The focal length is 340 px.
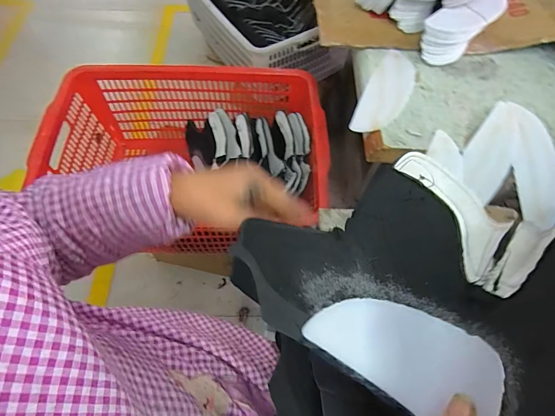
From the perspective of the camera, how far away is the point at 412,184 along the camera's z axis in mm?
311

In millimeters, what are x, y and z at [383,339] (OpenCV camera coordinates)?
(86, 107, 279)

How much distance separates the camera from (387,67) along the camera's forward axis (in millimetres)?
613

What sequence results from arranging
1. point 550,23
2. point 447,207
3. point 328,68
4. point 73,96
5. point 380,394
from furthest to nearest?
point 328,68 → point 73,96 → point 550,23 → point 447,207 → point 380,394

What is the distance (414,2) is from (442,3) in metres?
0.049

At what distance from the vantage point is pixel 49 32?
5.572ft

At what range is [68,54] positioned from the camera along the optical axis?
1723mm

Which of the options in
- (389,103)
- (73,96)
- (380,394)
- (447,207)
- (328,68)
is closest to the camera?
(380,394)

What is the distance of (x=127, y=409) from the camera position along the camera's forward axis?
0.222 meters

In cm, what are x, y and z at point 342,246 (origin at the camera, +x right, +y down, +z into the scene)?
(5.7, 3.4, 30.0)

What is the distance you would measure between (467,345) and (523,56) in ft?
2.104

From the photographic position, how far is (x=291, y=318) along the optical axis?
0.294 m

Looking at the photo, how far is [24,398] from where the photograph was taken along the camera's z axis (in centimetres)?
17.8

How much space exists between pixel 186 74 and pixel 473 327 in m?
0.774

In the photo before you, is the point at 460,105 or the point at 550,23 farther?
the point at 550,23

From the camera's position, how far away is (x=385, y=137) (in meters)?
0.537

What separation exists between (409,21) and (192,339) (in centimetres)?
67.6

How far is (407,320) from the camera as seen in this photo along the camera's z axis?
275mm

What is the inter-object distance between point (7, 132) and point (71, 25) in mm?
624

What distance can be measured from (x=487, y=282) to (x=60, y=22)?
216.8 centimetres

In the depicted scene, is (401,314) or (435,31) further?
(435,31)

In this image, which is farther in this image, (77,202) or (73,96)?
(73,96)

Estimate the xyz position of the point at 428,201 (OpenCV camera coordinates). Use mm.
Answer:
(134, -5, 304)
